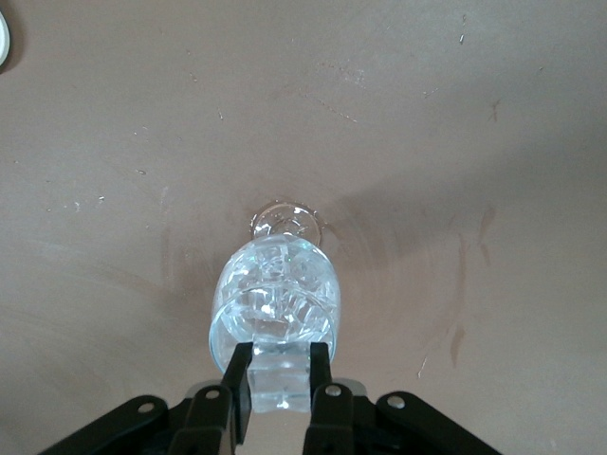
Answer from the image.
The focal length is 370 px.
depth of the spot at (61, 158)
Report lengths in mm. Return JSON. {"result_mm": 352}
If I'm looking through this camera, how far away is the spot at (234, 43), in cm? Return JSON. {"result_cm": 32.7}
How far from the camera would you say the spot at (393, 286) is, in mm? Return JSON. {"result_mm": 386}
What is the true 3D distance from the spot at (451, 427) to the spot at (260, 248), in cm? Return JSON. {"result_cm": 11.5}
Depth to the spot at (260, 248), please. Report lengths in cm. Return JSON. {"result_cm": 18.4}
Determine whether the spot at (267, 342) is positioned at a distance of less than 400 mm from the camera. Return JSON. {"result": true}
